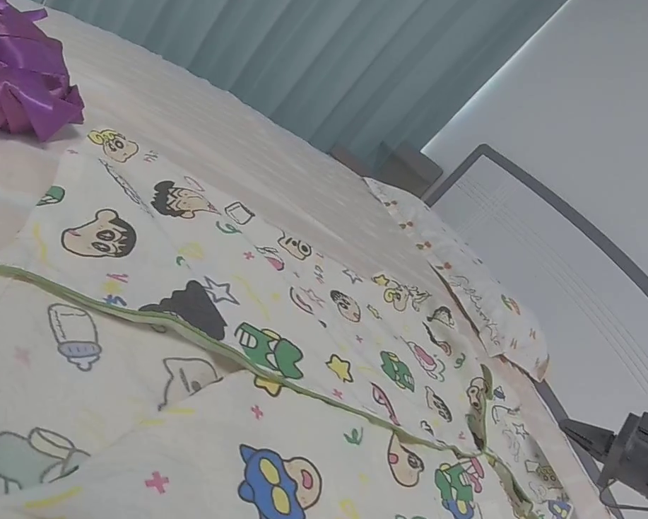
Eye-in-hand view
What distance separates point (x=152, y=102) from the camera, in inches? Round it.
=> 21 inches
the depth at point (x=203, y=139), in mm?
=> 511 millimetres
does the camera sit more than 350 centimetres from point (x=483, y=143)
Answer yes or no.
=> no
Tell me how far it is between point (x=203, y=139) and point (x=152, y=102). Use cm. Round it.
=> 11 centimetres
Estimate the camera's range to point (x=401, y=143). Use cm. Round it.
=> 186 centimetres
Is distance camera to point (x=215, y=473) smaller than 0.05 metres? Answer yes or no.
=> no
